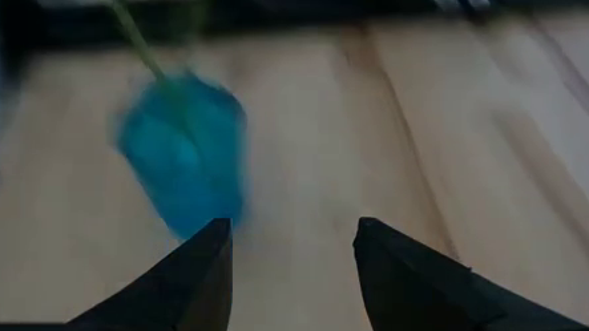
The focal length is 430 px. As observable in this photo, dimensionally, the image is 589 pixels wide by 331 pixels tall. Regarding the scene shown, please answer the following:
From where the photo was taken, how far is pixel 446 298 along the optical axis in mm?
68

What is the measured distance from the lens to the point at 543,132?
1.078ft

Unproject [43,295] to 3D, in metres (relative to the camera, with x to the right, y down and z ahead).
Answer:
(-0.148, 0.077, 0.243)

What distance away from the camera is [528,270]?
0.834ft

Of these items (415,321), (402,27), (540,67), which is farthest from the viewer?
(402,27)

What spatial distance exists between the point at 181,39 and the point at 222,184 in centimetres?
23.1

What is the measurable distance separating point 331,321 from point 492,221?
0.120 metres

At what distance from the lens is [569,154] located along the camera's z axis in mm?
314

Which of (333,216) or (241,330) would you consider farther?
(333,216)

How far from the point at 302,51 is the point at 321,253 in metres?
0.217

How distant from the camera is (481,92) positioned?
0.361 m

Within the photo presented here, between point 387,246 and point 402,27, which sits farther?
point 402,27

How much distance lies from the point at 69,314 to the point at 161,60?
0.825 feet

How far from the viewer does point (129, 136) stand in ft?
0.684

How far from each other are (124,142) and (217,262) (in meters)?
0.151

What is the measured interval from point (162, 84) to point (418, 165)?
0.600 feet

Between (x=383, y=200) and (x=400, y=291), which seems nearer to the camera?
(x=400, y=291)

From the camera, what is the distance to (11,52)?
38.3 cm

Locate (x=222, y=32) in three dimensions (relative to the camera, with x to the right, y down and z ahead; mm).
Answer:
(-70, -130, 416)

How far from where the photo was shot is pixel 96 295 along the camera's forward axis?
0.798 ft

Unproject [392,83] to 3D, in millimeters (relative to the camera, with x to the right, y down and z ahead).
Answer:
(82, -70, 372)

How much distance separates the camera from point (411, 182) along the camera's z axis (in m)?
0.298

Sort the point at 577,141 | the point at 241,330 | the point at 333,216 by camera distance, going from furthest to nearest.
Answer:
the point at 577,141 → the point at 333,216 → the point at 241,330
